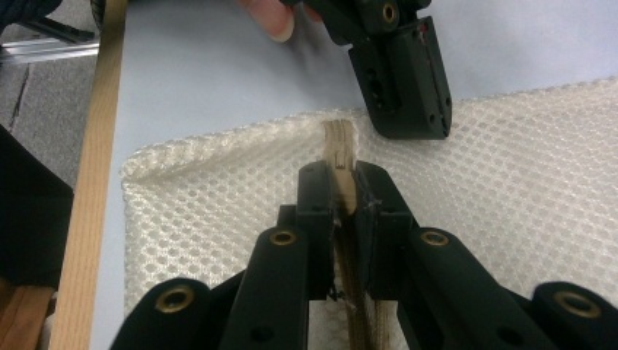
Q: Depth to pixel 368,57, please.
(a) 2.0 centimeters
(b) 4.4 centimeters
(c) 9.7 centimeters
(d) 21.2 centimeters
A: (c) 9.7 centimeters
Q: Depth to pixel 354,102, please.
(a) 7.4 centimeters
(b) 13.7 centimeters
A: (b) 13.7 centimeters
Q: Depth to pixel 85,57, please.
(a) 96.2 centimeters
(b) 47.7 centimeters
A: (a) 96.2 centimeters
